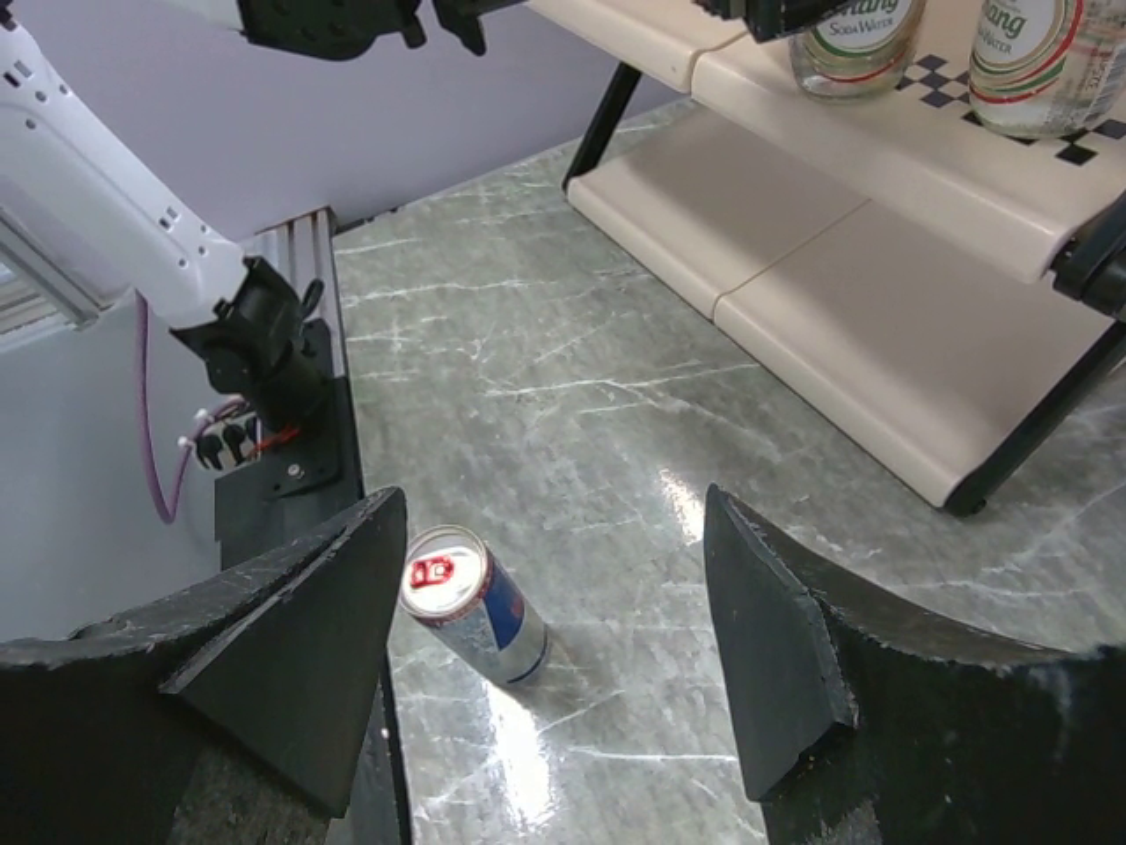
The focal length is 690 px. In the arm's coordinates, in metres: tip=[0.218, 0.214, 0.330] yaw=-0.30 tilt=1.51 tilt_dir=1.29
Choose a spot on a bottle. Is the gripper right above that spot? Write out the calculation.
Bottle: pixel (857, 53)
Going straight down, the gripper lands at: (684, 771)
Error right in the picture ≈ 0.129 m
Error up in the picture ≈ 0.269 m
Picture right, in the arm's axes = (cos(yaw), sin(yaw)) = (cos(-0.30), sin(-0.30)) = (0.955, -0.296)
Picture up, in the arm's axes = (-sin(yaw), cos(yaw)) = (0.296, 0.955)
Move = error right × picture right + error up × picture up = 0.129 × (0.955, -0.296) + 0.269 × (0.296, 0.955) = (0.203, 0.219) m
Goal = tip + move = (0.218, 0.214) + (0.203, 0.219) = (0.421, 0.433) m
Distance to move = √(0.203² + 0.219²) = 0.299 m
Lined up (within 0.02 m)? 0.299 ≥ 0.02, so no
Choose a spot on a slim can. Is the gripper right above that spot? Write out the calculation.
Slim can: pixel (454, 590)
Going straight down, the gripper lands at: (684, 771)
Error right in the picture ≈ -0.099 m
Error up in the picture ≈ 0.064 m
Picture right, in the arm's axes = (cos(yaw), sin(yaw)) = (cos(-0.30), sin(-0.30)) = (0.955, -0.296)
Picture up, in the arm's axes = (-sin(yaw), cos(yaw)) = (0.296, 0.955)
Move = error right × picture right + error up × picture up = -0.099 × (0.955, -0.296) + 0.064 × (0.296, 0.955) = (-0.076, 0.090) m
Goal = tip + move = (0.218, 0.214) + (-0.076, 0.090) = (0.142, 0.304) m
Distance to move = √((-0.076)² + 0.090²) = 0.118 m
Lined up (within 0.02 m)? 0.118 ≥ 0.02, so no
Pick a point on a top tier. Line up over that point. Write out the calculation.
Top tier: pixel (1007, 201)
Going straight down, the gripper lands at: (684, 771)
Error right in the picture ≈ 0.172 m
Error up in the picture ≈ 0.177 m
Picture right, in the arm's axes = (cos(yaw), sin(yaw)) = (cos(-0.30), sin(-0.30)) = (0.955, -0.296)
Picture up, in the arm's axes = (-sin(yaw), cos(yaw)) = (0.296, 0.955)
Move = error right × picture right + error up × picture up = 0.172 × (0.955, -0.296) + 0.177 × (0.296, 0.955) = (0.217, 0.118) m
Goal = tip + move = (0.218, 0.214) + (0.217, 0.118) = (0.435, 0.332) m
Distance to move = √(0.217² + 0.118²) = 0.247 m
Lined up before the move (within 0.02 m)? 0.247 ≥ 0.02, so no
